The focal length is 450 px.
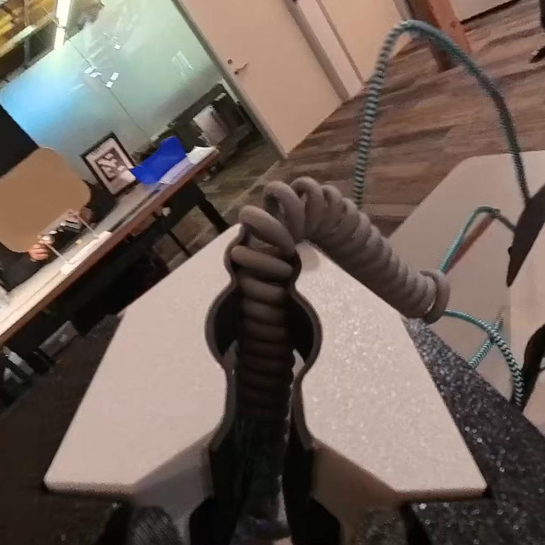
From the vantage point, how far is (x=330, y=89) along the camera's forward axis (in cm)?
463.8

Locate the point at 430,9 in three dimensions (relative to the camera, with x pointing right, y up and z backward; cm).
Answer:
(115.1, 192.7, -333.5)

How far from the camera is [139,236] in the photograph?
1.77 meters

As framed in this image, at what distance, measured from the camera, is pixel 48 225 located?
156.4 centimetres

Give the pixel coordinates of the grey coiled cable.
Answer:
[358,240]

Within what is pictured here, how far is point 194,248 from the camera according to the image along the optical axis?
4.04 m

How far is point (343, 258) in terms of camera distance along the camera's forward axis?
5.35 inches

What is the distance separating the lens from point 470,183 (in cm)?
82.6

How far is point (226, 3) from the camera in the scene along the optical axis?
399.0cm

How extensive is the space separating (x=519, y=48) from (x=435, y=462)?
3.76 metres

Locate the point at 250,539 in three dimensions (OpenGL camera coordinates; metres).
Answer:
(-0.007, -0.079, -0.131)

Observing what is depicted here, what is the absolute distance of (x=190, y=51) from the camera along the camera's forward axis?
3956mm
